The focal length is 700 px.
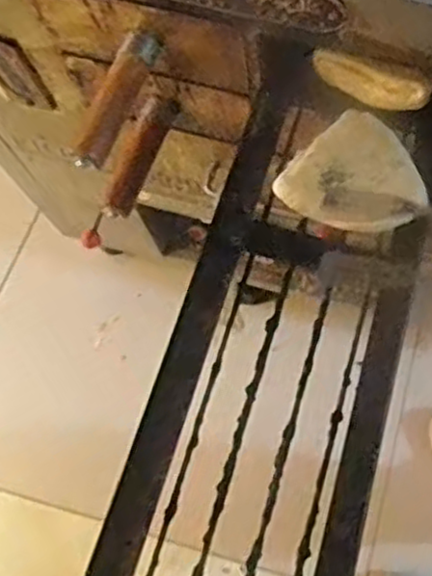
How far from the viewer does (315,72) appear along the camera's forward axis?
631 mm

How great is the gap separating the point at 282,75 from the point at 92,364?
0.910 metres

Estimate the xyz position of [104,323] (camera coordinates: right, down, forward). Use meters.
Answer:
(-0.207, 0.061, 1.444)

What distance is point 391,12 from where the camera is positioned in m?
0.486

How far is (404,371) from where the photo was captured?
4.555ft

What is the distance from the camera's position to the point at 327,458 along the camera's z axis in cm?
52.7

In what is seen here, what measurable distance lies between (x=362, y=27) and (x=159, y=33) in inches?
7.84

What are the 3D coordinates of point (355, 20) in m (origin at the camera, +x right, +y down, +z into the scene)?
(0.105, -0.202, 0.497)

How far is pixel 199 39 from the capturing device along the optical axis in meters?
0.608

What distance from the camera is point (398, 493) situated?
1254 mm

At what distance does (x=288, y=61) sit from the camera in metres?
0.635

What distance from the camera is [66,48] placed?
2.288 feet

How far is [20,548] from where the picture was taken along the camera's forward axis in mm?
1353

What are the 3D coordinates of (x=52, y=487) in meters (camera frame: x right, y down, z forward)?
(-0.279, 0.349, 1.383)
